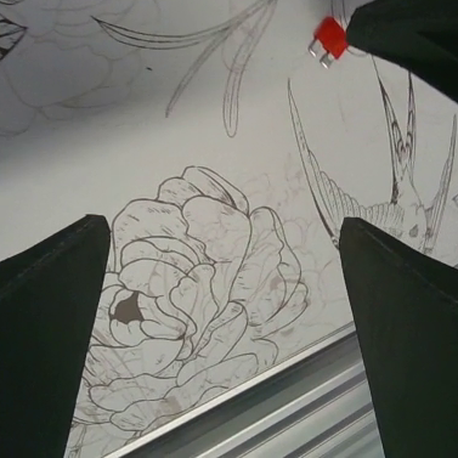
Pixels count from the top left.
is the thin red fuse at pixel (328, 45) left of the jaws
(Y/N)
N
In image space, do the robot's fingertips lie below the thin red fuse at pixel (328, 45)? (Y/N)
Y
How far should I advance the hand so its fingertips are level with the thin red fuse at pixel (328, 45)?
11.3 cm
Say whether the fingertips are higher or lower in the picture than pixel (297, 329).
higher
